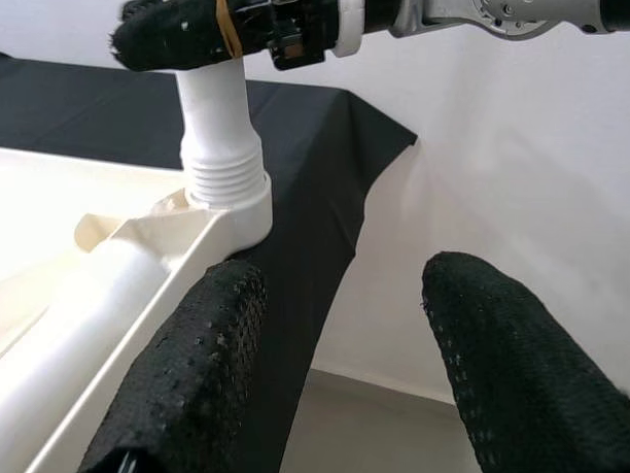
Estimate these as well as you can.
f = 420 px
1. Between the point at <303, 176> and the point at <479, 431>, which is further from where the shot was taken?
the point at <303, 176>
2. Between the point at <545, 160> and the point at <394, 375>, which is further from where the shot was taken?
the point at <394, 375>
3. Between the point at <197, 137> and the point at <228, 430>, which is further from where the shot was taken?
the point at <197, 137>
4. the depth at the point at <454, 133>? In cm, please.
around 50.9cm
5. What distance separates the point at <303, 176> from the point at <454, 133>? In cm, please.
around 23.5cm
